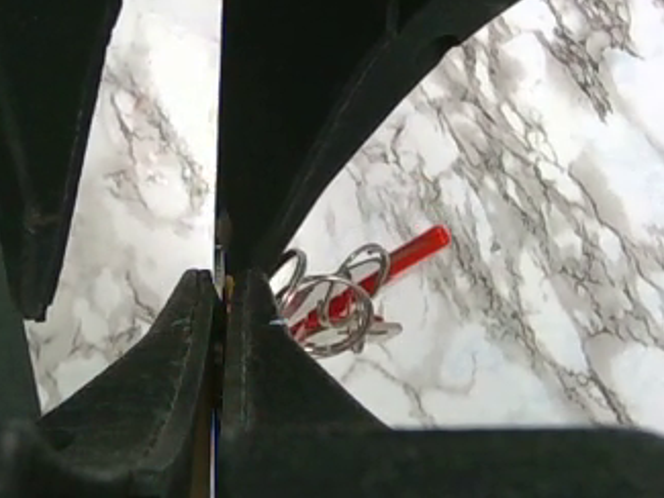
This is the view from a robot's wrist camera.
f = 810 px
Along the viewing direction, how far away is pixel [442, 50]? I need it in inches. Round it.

6

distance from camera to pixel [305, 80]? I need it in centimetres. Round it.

16

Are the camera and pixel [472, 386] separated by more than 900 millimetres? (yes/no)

no

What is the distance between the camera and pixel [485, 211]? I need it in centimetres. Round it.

50

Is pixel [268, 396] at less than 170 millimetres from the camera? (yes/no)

yes

